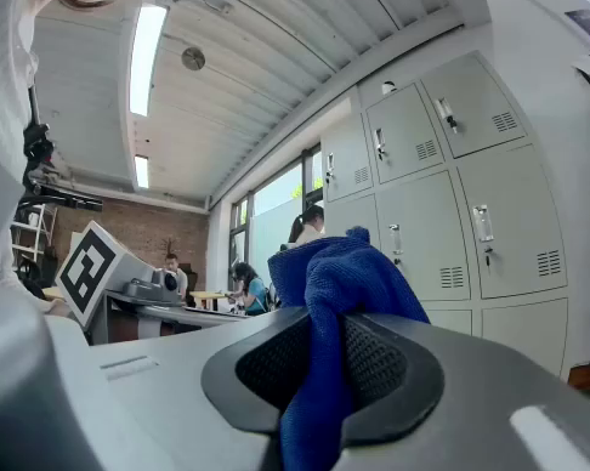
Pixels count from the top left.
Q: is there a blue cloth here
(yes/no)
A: yes
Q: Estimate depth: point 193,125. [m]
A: 2.10
